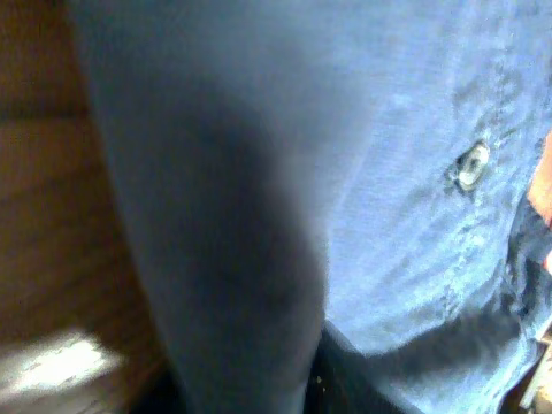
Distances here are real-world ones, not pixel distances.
Going straight from pixel x=427, y=189 to pixel x=353, y=47 covers 0.081 m.
Going straight from pixel x=445, y=54 to pixel x=51, y=202 covers 0.142 m.
Going straight from pixel x=404, y=178 to pixel x=415, y=138 covers 0.016 m.
Pixel x=415, y=138 sits 0.142 m from the camera.
Along the camera's viewing axis, pixel x=427, y=189 is 0.160 m out.
Pixel x=51, y=202 is at a depth of 0.065 m.
Relative to the camera, pixel x=84, y=98 sits at a depth of 0.065 m.
